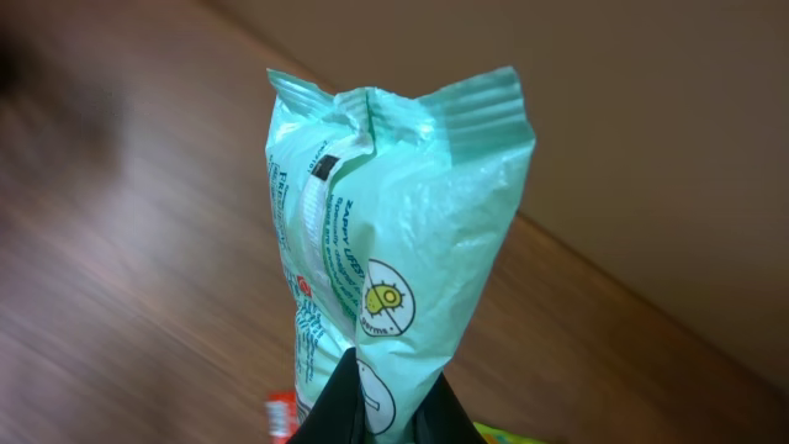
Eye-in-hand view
Prompt: How far forward is the red packet at (280, 406), measured from the fingertips along where the gripper points, in mm? Reply in plain English.
Response: 235 mm along the approach axis.

Prompt: Which way, and how far, should the hand shift sideways to be centered on the red packet at (280, 406), in mm? Reply in plain English.
Response: Something like 120 mm to the left.

Prompt: how far is the pale teal packet at (382, 250) away from the gripper tips
[mm] Reply in plain English.
Response: roughly 45 mm

Prompt: For the gripper to line up with the red packet at (280, 406), what vertical move in the gripper frame is needed, in mm? Reply in plain English.
Response: Shift 289 mm down to line up.

